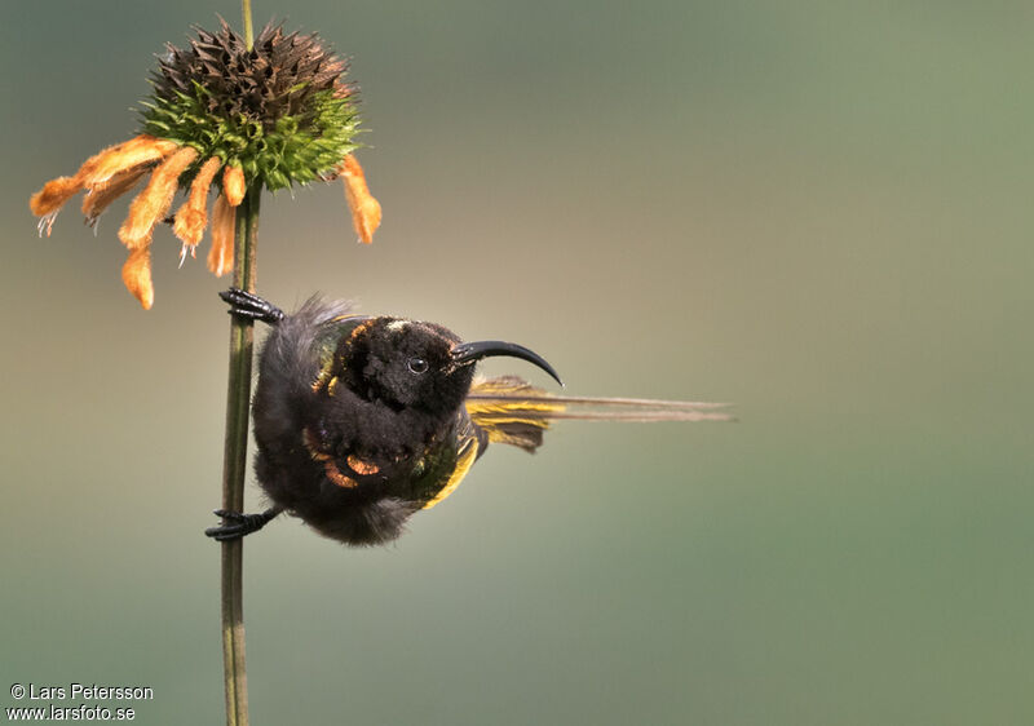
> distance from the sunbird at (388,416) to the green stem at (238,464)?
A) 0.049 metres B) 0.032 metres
A)
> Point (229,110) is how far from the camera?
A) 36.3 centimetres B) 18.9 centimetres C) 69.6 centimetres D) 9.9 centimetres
A)
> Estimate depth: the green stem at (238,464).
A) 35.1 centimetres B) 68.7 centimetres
A)
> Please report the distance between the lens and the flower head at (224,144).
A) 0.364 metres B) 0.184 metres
A)
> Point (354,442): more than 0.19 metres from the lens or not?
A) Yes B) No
A)
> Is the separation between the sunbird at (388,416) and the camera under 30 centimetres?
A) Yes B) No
B)
